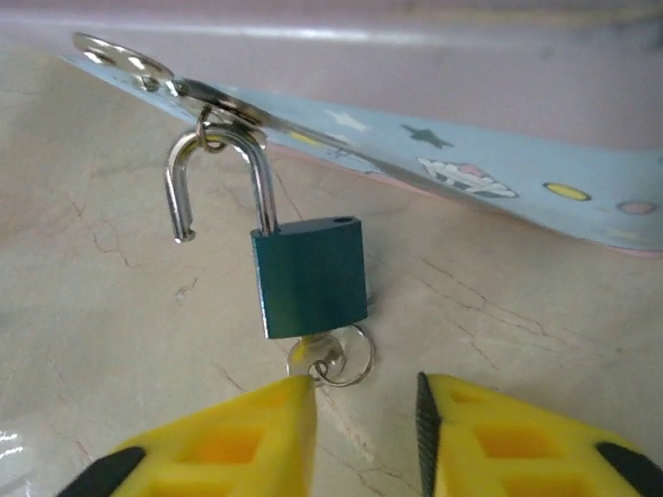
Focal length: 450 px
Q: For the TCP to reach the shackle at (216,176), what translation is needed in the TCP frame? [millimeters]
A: 52 mm to the left, then 20 mm up, then 79 mm forward
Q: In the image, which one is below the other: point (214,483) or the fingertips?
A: point (214,483)
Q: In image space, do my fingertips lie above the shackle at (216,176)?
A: no
